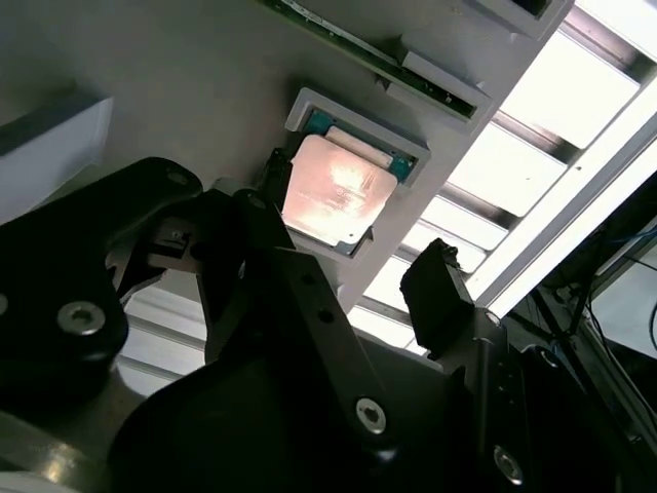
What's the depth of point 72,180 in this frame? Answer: About 18.6 cm from the camera.
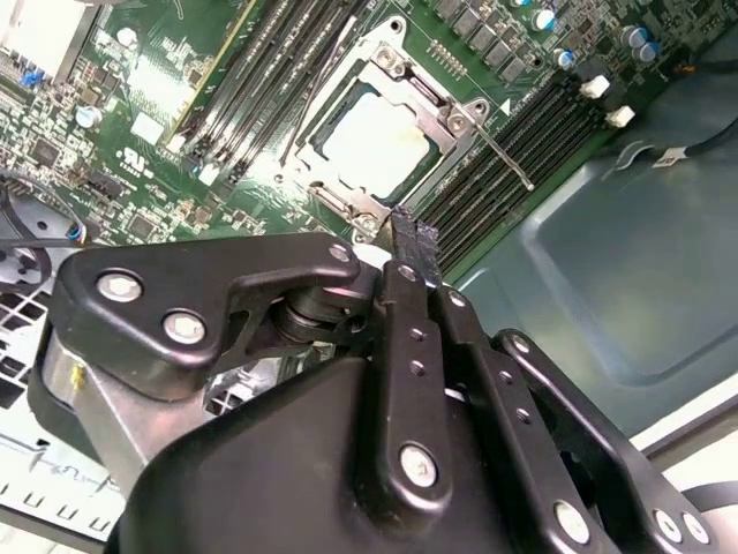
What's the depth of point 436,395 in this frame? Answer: About 7.8 cm from the camera.
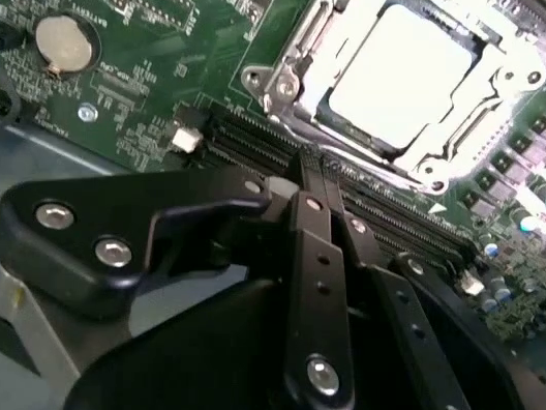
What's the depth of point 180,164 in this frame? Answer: About 16.4 cm from the camera.
